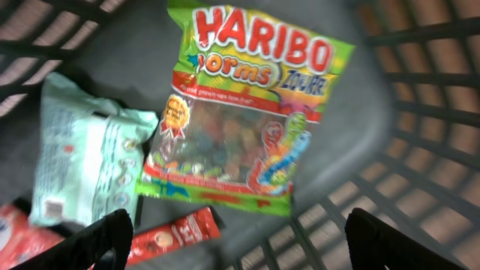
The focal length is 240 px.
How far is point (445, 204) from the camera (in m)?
0.166
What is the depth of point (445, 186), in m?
0.172
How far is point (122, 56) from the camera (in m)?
0.184
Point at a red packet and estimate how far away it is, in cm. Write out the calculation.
Location: (193, 229)
Opposite edges: (165, 224), (173, 250)
Size in the image = sqrt((173 - 165)**2 + (250 - 224)**2) = 27 px
True size ~ 2.8 cm
Distance from the camera = focal length * true size / size in the image = 240 * 2.8 / 27 = 24.9 cm
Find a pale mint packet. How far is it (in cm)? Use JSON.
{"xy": [94, 134], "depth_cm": 17.1}
